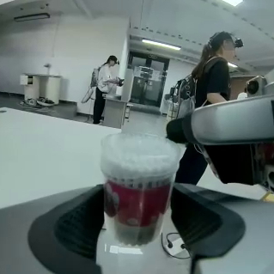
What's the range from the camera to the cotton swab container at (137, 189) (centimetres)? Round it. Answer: Its depth is about 7cm.
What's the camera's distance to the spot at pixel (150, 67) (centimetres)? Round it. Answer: About 449cm.
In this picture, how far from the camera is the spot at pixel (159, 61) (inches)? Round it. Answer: I'd estimate 174in.
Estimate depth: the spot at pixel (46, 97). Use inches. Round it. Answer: 111in from the camera.
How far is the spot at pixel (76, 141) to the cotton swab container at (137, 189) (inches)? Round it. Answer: Somewhere around 17in.
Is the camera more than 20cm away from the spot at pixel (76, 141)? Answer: yep
